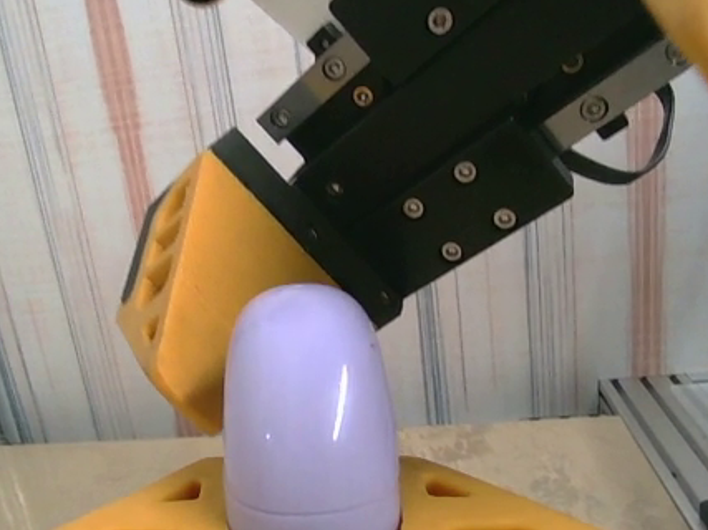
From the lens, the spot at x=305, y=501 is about 6.7 centimetres away.
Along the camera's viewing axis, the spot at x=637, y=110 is 63.5 centimetres out.
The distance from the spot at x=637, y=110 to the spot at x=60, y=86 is 58.8 centimetres.
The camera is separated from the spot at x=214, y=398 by 11.5 centimetres.
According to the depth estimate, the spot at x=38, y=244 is 72.7 centimetres from the camera.
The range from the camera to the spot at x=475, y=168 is 14.9 centimetres.
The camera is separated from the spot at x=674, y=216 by 67.7 centimetres.
